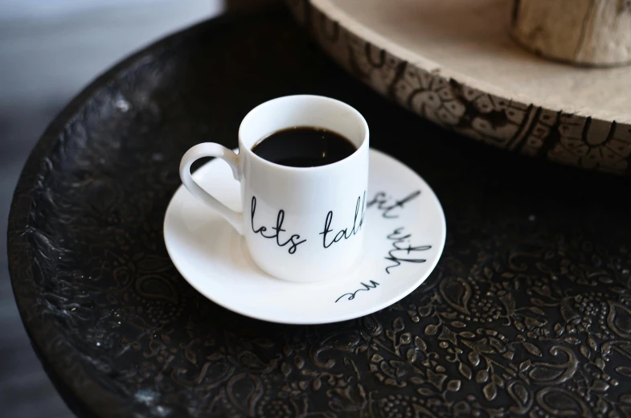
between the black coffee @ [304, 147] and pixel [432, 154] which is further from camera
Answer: pixel [432, 154]
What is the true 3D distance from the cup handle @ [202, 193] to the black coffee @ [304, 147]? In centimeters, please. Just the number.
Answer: 5.1
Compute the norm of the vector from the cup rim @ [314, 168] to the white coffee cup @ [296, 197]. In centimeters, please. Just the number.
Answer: 1.6
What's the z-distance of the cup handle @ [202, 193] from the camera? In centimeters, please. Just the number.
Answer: 42.2
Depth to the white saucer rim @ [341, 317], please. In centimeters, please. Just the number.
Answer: 39.1
